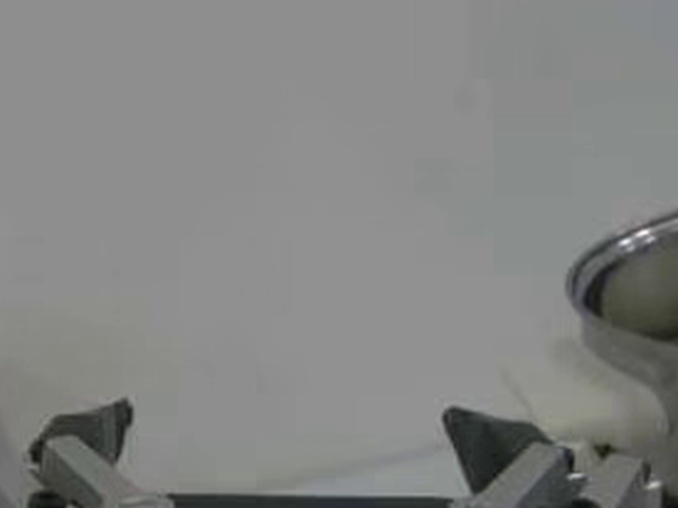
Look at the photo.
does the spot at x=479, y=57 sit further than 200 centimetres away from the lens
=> No
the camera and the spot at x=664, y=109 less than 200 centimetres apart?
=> Yes
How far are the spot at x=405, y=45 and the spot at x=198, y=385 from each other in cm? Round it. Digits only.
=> 34
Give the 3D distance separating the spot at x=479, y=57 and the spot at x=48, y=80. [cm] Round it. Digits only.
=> 36
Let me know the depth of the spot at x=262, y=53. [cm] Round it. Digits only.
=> 67
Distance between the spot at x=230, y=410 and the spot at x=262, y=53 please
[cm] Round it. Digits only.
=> 31
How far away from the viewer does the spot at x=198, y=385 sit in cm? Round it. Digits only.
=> 71
